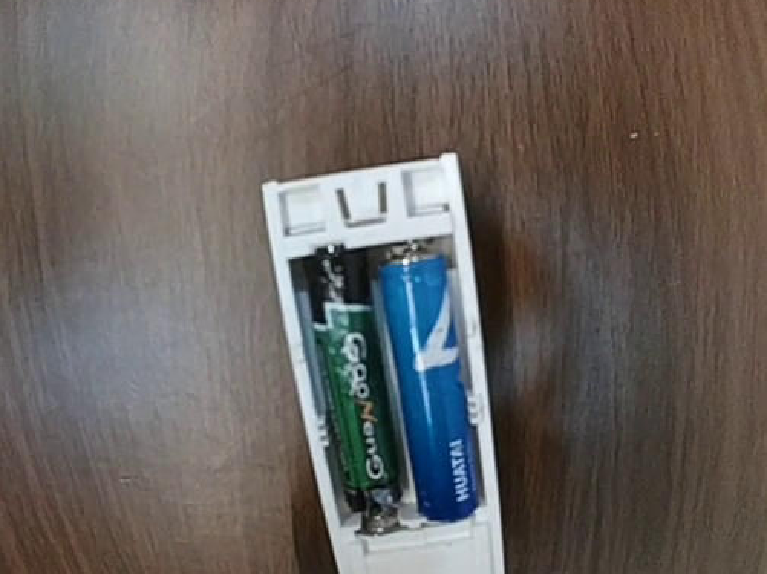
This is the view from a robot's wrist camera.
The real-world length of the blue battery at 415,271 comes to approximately 4.4 cm.
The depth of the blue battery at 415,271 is 7.4 cm.
